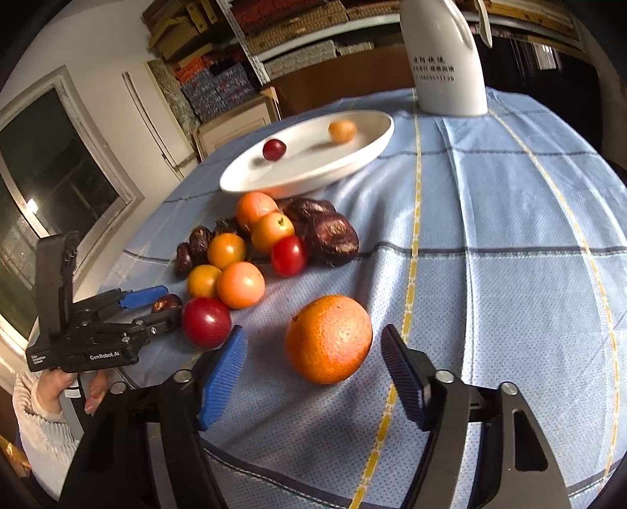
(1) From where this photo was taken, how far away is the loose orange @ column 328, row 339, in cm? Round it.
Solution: 10 cm
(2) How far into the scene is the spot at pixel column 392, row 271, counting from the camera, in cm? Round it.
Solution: 16 cm
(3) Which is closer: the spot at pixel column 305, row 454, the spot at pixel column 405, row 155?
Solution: The spot at pixel column 305, row 454
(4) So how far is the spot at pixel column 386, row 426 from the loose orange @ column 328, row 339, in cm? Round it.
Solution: 6 cm
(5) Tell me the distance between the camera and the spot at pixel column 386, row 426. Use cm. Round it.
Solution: 10 cm
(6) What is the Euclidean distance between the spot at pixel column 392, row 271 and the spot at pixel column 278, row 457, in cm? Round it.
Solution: 13 cm
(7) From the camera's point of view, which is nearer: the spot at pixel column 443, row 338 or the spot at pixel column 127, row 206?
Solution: The spot at pixel column 443, row 338
